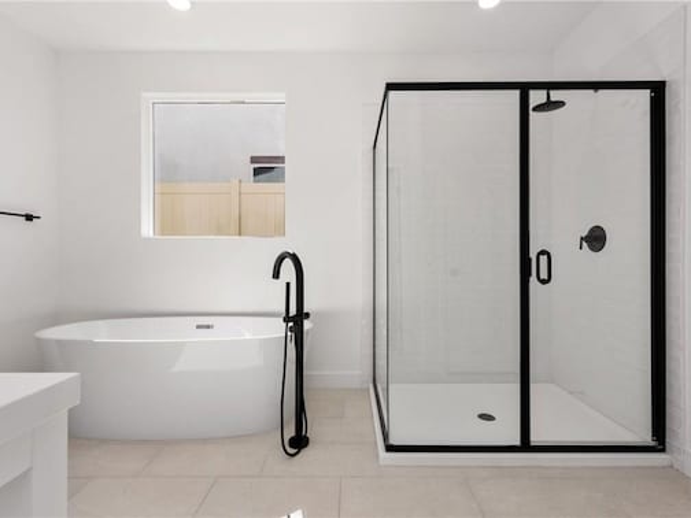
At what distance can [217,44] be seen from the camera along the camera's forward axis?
9.98ft

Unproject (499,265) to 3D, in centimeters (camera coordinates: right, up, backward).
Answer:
(75, -3, -210)

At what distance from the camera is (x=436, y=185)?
2193 millimetres

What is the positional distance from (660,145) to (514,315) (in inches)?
39.6

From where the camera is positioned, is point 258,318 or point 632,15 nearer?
point 632,15

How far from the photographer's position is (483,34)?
114 inches

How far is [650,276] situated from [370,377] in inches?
73.7

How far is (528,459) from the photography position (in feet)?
6.30

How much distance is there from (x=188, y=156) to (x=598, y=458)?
3.24m

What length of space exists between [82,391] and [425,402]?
1.73 meters

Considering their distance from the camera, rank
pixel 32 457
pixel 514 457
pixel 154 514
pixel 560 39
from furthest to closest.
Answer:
pixel 560 39
pixel 514 457
pixel 154 514
pixel 32 457

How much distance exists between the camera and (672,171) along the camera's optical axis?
1918mm

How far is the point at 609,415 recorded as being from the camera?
2.15 metres

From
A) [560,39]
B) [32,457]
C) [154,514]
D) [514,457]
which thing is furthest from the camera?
[560,39]

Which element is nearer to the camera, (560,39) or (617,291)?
(617,291)

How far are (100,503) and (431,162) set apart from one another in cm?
205

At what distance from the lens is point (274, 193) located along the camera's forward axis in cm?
331

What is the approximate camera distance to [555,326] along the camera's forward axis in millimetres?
2149

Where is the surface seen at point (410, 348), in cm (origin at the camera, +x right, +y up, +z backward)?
(33, -46, -220)

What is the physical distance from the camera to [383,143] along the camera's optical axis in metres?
2.46

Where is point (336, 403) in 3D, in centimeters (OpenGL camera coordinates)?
(-6, -94, -281)

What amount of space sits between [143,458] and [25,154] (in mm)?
2177

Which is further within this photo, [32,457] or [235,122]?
[235,122]
